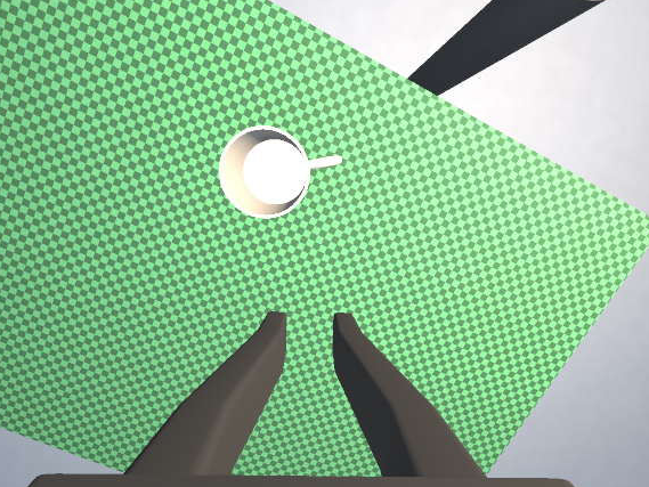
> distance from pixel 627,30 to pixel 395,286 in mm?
1319
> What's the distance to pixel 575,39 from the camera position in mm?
1113
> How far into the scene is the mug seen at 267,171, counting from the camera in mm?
426
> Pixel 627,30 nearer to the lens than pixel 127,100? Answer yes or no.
no
